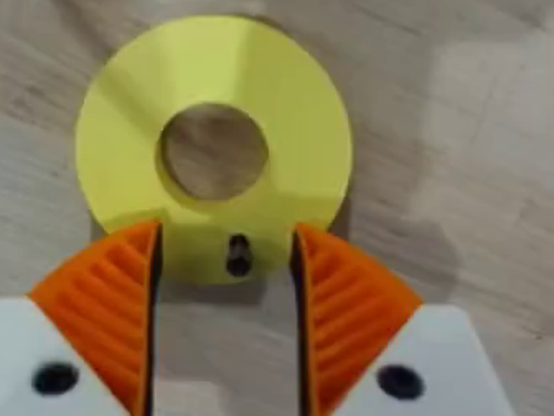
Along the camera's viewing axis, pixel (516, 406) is 25 centimetres out.
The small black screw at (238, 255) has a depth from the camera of 20 centimetres.
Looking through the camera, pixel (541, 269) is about 23 centimetres away.
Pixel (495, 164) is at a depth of 22 centimetres.
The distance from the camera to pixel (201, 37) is 19 centimetres.
